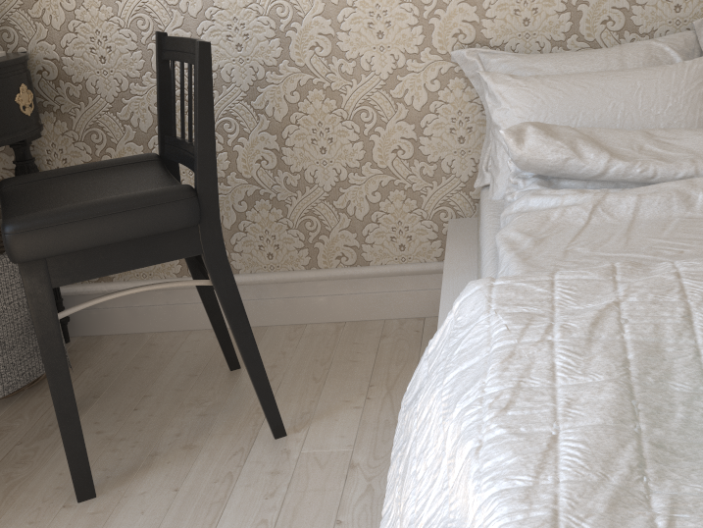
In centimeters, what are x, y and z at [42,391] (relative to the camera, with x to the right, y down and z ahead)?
(-78, 32, 228)

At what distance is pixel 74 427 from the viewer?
5.70 ft

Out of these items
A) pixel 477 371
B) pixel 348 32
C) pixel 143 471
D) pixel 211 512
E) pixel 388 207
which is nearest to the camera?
pixel 477 371

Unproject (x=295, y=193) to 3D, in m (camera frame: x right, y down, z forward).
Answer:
(-0.15, -0.19, 2.36)

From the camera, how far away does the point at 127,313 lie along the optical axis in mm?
2544

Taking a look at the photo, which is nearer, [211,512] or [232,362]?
[211,512]

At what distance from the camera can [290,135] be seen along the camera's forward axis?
7.56 feet

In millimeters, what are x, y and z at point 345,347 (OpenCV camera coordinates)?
(-14, 219, 2302)

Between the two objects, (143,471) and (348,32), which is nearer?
(143,471)

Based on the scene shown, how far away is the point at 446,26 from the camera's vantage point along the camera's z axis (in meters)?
2.15

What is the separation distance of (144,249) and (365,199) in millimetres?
798

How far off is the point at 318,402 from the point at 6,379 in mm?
777

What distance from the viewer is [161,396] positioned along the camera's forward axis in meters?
2.17

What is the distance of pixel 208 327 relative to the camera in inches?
99.4

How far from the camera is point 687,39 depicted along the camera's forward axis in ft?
6.57

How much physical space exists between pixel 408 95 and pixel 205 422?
0.95 meters

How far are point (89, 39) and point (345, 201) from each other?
795mm

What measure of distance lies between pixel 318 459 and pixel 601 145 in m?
0.86

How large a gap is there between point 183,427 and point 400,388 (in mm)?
502

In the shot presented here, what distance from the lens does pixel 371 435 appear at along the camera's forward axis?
188cm

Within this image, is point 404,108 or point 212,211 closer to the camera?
point 212,211

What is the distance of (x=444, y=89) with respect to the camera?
2.21m

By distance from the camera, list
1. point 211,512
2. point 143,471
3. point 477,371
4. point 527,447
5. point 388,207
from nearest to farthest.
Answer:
point 527,447
point 477,371
point 211,512
point 143,471
point 388,207
